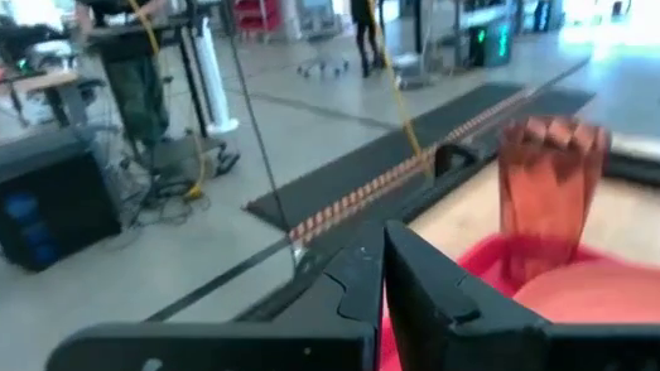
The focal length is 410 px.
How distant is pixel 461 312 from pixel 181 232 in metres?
2.34

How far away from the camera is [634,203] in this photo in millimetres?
499

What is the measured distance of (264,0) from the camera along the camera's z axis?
5954 millimetres

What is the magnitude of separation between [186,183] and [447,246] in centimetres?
237.8

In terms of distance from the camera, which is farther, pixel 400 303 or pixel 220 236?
pixel 220 236

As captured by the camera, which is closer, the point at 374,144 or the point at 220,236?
the point at 220,236

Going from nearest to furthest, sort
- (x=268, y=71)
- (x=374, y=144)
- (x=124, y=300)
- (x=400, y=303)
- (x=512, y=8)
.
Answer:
(x=400, y=303), (x=124, y=300), (x=374, y=144), (x=512, y=8), (x=268, y=71)

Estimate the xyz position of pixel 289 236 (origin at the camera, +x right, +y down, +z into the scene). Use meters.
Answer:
(-0.193, 0.245, 1.987)

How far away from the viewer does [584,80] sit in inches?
129.35

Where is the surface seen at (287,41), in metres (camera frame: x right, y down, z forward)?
(-0.650, -2.196, 6.176)

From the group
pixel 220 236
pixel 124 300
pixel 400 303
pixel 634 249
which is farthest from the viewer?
pixel 220 236

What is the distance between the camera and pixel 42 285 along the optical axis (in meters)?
2.00

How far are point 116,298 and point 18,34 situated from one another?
1.21 m

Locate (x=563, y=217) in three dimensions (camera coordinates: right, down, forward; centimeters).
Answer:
(21.4, 2.9, 36.6)

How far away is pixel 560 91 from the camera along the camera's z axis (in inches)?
124.17

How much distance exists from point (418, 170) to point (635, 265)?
6.527ft

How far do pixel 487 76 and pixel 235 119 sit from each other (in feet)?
7.77

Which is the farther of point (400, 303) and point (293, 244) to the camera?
point (293, 244)

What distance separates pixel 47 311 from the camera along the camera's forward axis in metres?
1.83

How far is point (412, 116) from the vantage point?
3.10m

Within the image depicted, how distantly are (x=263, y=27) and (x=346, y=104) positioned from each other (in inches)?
128.05

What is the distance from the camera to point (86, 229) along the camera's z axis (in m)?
2.16

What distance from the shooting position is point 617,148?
0.60 meters
